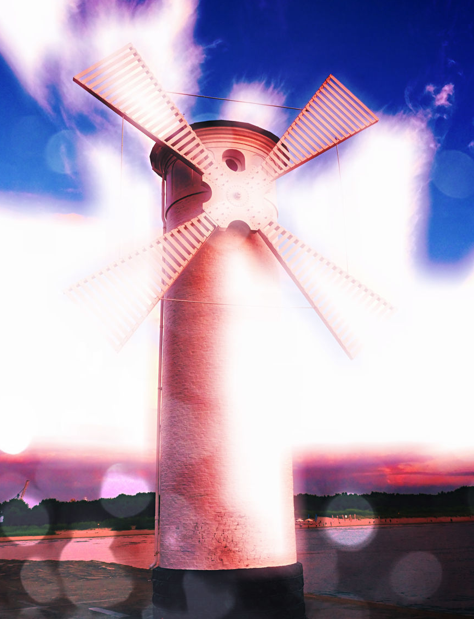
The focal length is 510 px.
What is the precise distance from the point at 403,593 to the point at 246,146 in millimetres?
13633

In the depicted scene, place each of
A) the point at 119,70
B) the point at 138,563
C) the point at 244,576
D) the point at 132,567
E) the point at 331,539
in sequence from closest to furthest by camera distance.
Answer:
1. the point at 244,576
2. the point at 119,70
3. the point at 132,567
4. the point at 138,563
5. the point at 331,539

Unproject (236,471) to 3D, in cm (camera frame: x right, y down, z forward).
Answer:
(0, 240, 759)

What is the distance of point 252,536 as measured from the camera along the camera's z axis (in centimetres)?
743

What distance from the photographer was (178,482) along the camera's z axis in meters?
7.75

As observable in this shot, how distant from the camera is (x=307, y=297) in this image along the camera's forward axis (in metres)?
8.68

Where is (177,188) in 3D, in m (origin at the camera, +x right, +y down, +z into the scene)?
(-1.08, -2.19, 9.39)

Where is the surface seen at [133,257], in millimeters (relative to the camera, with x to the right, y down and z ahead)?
(-1616, -811, 8126)

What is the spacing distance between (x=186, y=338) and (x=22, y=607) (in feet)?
21.8

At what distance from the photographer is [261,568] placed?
7308 mm

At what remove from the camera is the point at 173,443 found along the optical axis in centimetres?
798

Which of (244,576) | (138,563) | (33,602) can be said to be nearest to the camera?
(244,576)

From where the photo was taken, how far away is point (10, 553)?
28.8 metres

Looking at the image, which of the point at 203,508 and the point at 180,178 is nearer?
the point at 203,508

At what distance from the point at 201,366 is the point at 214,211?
2548 millimetres

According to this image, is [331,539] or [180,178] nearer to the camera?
[180,178]

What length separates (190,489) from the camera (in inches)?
299

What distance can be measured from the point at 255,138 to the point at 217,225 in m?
2.13

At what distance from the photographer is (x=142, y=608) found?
30.4ft

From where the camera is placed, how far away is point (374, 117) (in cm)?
996

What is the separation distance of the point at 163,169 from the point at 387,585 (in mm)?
15207

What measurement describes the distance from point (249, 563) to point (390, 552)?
28.0 meters
